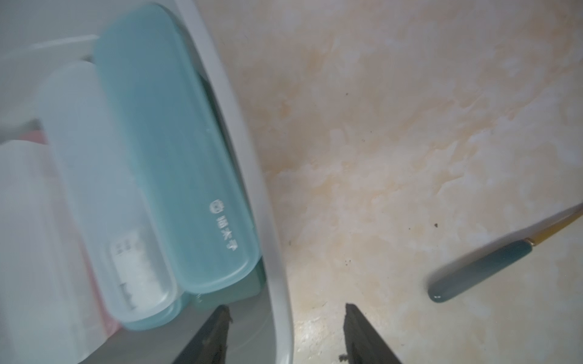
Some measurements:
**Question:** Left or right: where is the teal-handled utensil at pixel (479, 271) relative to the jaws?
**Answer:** right

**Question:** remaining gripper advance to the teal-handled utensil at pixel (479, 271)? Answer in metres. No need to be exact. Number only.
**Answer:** 0.07

